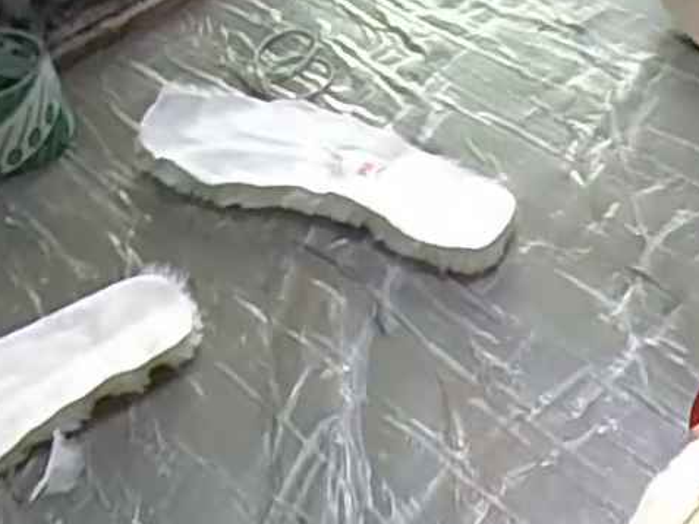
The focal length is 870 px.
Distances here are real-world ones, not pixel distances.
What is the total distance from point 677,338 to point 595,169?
133 millimetres

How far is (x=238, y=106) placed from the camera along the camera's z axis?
1.912 ft

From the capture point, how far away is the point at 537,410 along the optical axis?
16.66 inches

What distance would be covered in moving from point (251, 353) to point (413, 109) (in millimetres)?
217

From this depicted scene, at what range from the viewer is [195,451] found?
42.7cm

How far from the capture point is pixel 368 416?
0.428m

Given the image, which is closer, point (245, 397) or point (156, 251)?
point (245, 397)

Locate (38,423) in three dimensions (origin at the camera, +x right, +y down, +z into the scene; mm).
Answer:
(-154, 80, 428)

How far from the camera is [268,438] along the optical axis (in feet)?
1.393

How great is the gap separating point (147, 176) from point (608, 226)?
0.288 metres

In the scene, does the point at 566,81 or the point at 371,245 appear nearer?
the point at 371,245

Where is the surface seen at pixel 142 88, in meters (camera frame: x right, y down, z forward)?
(-0.150, -0.126, 0.635)

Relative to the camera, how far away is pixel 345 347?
1.492ft

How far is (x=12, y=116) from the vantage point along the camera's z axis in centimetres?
56.3

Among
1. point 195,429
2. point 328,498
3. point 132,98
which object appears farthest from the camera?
point 132,98

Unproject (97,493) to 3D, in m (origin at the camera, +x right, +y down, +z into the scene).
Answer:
(-0.121, 0.111, 0.414)

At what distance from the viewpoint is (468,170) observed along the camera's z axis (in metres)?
0.526

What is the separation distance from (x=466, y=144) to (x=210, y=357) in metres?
0.219

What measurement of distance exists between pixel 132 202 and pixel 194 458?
0.638 ft

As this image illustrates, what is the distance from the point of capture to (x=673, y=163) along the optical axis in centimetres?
52.9

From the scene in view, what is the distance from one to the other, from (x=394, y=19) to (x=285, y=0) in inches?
3.68

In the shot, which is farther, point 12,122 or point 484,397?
point 12,122

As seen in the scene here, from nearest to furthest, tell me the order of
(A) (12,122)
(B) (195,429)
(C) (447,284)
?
(B) (195,429), (C) (447,284), (A) (12,122)
